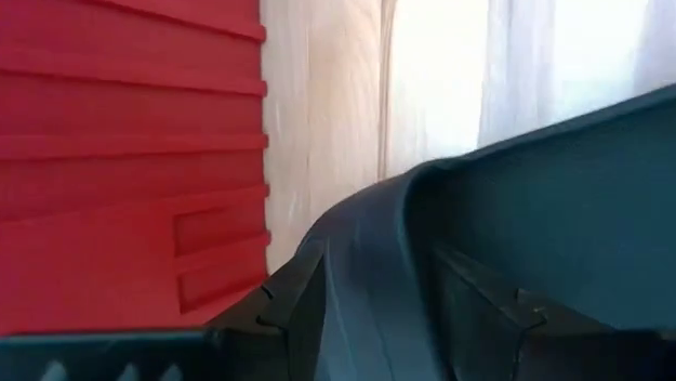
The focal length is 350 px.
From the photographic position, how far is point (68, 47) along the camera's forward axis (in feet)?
0.452

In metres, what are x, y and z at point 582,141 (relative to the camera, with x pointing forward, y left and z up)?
(0.115, -0.082, 0.016)

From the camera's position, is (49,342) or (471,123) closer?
(49,342)

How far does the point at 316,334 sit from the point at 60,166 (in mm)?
132

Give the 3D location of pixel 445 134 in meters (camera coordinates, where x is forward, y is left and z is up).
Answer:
(0.151, -0.047, 0.024)

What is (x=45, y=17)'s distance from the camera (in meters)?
0.131

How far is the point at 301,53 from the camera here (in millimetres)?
195

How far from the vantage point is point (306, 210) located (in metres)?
0.213

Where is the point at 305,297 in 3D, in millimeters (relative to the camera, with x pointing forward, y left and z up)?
(73, 7, -22)

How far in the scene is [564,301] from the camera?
0.123m

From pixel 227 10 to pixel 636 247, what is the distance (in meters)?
0.207

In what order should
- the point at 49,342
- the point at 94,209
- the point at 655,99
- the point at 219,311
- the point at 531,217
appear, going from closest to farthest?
the point at 49,342 < the point at 655,99 < the point at 531,217 < the point at 94,209 < the point at 219,311

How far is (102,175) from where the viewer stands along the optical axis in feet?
0.510

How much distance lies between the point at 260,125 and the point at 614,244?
186 mm

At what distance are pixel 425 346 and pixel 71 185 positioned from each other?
0.153 metres

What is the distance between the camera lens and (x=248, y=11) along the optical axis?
0.198 m

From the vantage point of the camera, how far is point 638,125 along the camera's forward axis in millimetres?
106

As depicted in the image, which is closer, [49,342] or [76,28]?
[49,342]

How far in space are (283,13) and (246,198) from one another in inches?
4.32

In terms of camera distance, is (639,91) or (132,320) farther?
(132,320)

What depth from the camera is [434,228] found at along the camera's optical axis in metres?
0.136

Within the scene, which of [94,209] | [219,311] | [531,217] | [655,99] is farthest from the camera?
[219,311]
